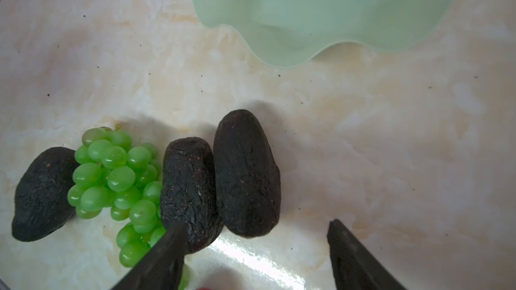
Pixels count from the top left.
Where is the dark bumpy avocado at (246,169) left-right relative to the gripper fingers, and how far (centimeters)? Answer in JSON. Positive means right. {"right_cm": -0.5}
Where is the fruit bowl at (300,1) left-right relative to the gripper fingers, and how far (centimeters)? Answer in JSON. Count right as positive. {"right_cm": 4.9}
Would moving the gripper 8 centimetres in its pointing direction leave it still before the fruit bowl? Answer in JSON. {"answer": true}
